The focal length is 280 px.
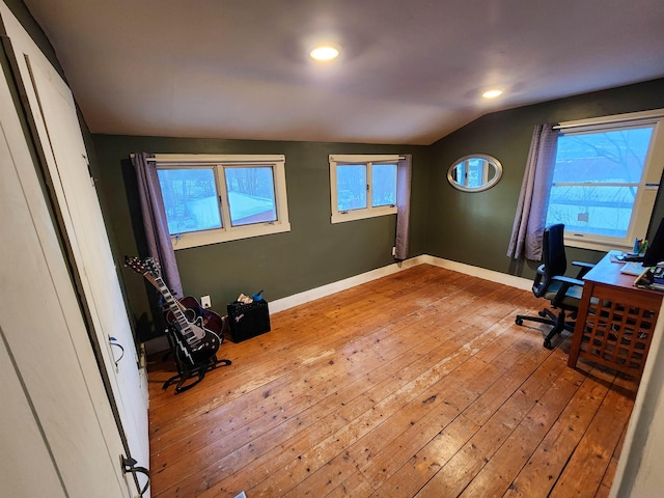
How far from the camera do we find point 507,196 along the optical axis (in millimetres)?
3568

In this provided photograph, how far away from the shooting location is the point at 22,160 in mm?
597

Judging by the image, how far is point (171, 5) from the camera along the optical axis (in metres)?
1.16

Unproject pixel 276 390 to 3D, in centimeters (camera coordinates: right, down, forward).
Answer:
(-42, 106, 211)

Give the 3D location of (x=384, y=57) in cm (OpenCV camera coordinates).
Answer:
(32, -117, 172)

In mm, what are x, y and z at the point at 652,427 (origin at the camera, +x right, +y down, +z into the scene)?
(473, 264, 415)

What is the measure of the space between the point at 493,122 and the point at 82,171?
160 inches

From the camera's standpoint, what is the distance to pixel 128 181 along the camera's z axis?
7.64ft

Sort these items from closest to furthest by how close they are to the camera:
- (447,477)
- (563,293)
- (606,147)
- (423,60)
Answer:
(447,477)
(423,60)
(563,293)
(606,147)

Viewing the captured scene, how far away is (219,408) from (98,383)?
1.40m

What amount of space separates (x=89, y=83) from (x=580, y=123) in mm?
4097

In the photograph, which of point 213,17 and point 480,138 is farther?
point 480,138

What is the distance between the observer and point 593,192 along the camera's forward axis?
9.64 feet

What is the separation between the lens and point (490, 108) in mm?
3213

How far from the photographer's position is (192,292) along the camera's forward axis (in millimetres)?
2752

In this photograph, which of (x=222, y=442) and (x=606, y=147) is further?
(x=606, y=147)

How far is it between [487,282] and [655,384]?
384 centimetres

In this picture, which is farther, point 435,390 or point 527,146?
point 527,146

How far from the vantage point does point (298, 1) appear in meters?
1.19

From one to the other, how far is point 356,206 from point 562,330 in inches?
102

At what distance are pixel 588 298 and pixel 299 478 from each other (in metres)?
2.34

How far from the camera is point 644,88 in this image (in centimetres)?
248

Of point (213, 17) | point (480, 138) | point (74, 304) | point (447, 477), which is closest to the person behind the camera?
point (74, 304)
